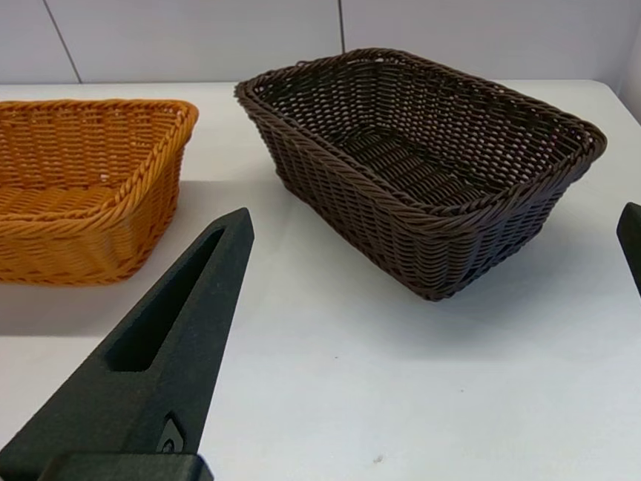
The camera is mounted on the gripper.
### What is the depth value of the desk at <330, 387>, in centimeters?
30.0

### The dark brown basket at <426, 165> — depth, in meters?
0.482

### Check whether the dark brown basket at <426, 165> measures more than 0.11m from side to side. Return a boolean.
true

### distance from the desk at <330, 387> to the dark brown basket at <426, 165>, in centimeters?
25.8

